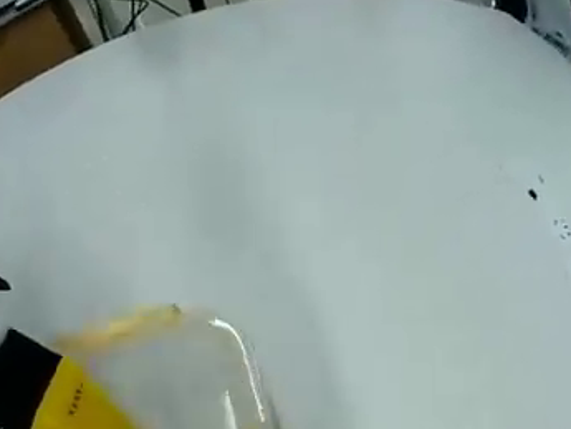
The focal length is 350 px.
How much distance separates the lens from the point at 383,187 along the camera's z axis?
0.26m

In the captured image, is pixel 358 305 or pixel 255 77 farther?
pixel 255 77

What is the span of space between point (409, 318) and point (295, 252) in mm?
84

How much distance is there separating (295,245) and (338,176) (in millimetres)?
71

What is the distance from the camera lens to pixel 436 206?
9.87 inches

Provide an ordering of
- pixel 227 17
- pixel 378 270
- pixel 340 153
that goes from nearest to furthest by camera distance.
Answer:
1. pixel 378 270
2. pixel 340 153
3. pixel 227 17

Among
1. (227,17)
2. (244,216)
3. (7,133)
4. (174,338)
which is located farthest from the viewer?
(227,17)

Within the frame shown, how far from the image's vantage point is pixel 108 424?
74 mm

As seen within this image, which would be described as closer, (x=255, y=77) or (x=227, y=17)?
(x=255, y=77)

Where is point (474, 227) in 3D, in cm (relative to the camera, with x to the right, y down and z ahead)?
(14.7, 0.0, 24.1)

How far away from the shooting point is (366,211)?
0.24m

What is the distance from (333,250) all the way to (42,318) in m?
0.21

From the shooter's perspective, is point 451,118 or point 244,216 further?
point 451,118

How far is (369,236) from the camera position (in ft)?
0.76

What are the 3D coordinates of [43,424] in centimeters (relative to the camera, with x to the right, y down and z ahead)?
(-6.0, 5.2, 6.0)

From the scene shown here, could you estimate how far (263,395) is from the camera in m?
0.17

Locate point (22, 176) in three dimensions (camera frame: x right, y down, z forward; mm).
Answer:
(-258, -56, 280)

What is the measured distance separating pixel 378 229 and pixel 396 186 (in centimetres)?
4.6

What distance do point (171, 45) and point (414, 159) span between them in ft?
1.11

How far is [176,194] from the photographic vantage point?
0.25 metres

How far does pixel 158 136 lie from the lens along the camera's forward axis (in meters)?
0.29

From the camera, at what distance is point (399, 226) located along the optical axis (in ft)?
0.78
